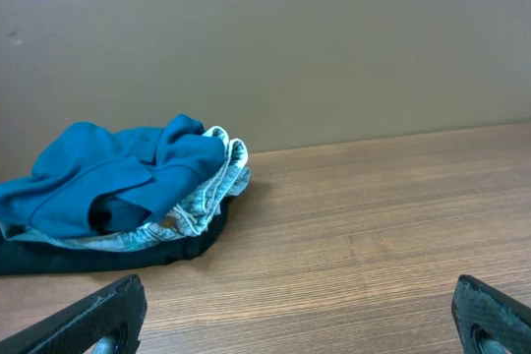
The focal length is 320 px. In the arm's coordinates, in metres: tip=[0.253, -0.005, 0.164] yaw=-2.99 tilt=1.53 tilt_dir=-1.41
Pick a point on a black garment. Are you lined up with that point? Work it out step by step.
Black garment: pixel (16, 257)
Going straight down, the gripper lands: below the picture
Gap right in the picture ≈ -0.341 m
Gap up in the picture ≈ 0.206 m
Picture right, in the arm's axes = (cos(yaw), sin(yaw)) = (cos(-2.99), sin(-2.99)) = (-0.989, -0.151)
Picture up, in the arm's axes = (-sin(yaw), cos(yaw)) = (0.151, -0.989)
Move = gap right × picture right + gap up × picture up = -0.341 × (-0.989, -0.151) + 0.206 × (0.151, -0.989) = (0.368, -0.152) m
Goal = tip + move = (0.253, -0.005) + (0.368, -0.152) = (0.621, -0.157) m
Distance to move = √(0.368² + (-0.152)²) = 0.398 m
Lined up (within 0.02 m)? 0.398 ≥ 0.02, so no
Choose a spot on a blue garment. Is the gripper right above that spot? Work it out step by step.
Blue garment: pixel (145, 165)
Going straight down, the gripper lands: below the picture
Gap right in the picture ≈ -0.193 m
Gap up in the picture ≈ 0.269 m
Picture right, in the arm's axes = (cos(yaw), sin(yaw)) = (cos(-2.99), sin(-2.99)) = (-0.989, -0.151)
Picture up, in the arm's axes = (-sin(yaw), cos(yaw)) = (0.151, -0.989)
Move = gap right × picture right + gap up × picture up = -0.193 × (-0.989, -0.151) + 0.269 × (0.151, -0.989) = (0.231, -0.237) m
Goal = tip + move = (0.253, -0.005) + (0.231, -0.237) = (0.484, -0.242) m
Distance to move = √(0.231² + (-0.237)²) = 0.331 m
Lined up (within 0.02 m)? 0.331 ≥ 0.02, so no
